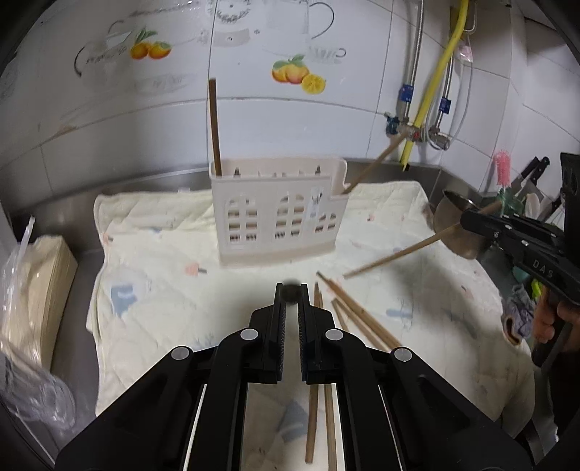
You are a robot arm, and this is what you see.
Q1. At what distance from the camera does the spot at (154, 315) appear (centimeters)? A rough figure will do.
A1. 23 centimeters

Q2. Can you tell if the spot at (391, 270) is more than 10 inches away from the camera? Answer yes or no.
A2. yes

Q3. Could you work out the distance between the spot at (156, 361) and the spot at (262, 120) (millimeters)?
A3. 378 millimeters

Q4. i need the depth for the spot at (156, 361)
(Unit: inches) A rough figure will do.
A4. 7 inches

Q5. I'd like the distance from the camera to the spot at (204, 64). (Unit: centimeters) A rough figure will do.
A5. 24 centimeters

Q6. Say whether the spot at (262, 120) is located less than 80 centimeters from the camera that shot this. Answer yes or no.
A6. yes

